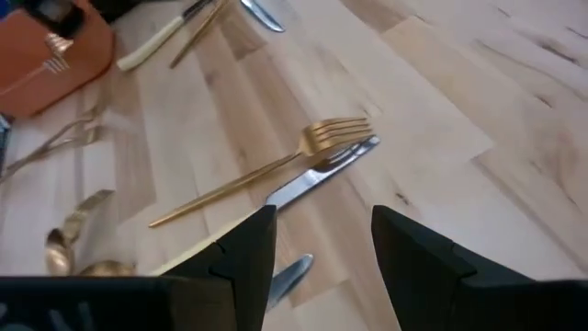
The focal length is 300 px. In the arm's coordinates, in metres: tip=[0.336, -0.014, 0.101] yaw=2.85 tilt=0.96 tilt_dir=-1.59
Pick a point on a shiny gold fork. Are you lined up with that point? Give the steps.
Shiny gold fork: pixel (327, 136)
Where the gripper would land if lowered vertically: (375, 274)
Gap right in the image ≈ -0.020 m
Gap up in the image ≈ 0.099 m
Image right, in the arm's axes = (cos(yaw), sin(yaw)) = (cos(2.85), sin(2.85)) = (-0.958, 0.287)
Image up, in the arm's axes = (-sin(yaw), cos(yaw)) = (-0.287, -0.958)
Move = gap right · image right + gap up · image up = -0.020 · (-0.958, 0.287) + 0.099 · (-0.287, -0.958) = (-0.009, -0.101) m
New position = tip + move = (0.336, -0.014) + (-0.009, -0.101) = (0.327, -0.115) m
Distance to move = √((-0.009)² + (-0.101)²) = 0.101 m
Lined up (within 0.02 m)? 0.101 ≥ 0.02, so no
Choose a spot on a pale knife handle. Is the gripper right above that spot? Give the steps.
Pale knife handle: pixel (138, 56)
Where the gripper would land if lowered vertically: (375, 274)
Gap right in the image ≈ -0.282 m
Gap up in the image ≈ 0.306 m
Image right, in the arm's axes = (cos(yaw), sin(yaw)) = (cos(2.85), sin(2.85)) = (-0.958, 0.287)
Image up, in the arm's axes = (-sin(yaw), cos(yaw)) = (-0.287, -0.958)
Move = gap right · image right + gap up · image up = -0.282 · (-0.958, 0.287) + 0.306 · (-0.287, -0.958) = (0.182, -0.374) m
New position = tip + move = (0.336, -0.014) + (0.182, -0.374) = (0.518, -0.388) m
Distance to move = √(0.182² + (-0.374)²) = 0.416 m
Lined up (within 0.02 m)? 0.416 ≥ 0.02, so no
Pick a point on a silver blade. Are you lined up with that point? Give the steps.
Silver blade: pixel (315, 176)
Where the gripper would land if lowered vertically: (375, 274)
Gap right in the image ≈ -0.035 m
Gap up in the image ≈ 0.076 m
Image right, in the arm's axes = (cos(yaw), sin(yaw)) = (cos(2.85), sin(2.85)) = (-0.958, 0.287)
Image up, in the arm's axes = (-sin(yaw), cos(yaw)) = (-0.287, -0.958)
Move = gap right · image right + gap up · image up = -0.035 · (-0.958, 0.287) + 0.076 · (-0.287, -0.958) = (0.012, -0.083) m
New position = tip + move = (0.336, -0.014) + (0.012, -0.083) = (0.348, -0.097) m
Distance to move = √(0.012² + (-0.083)²) = 0.084 m
Lined up (within 0.02 m)? 0.084 ≥ 0.02, so no
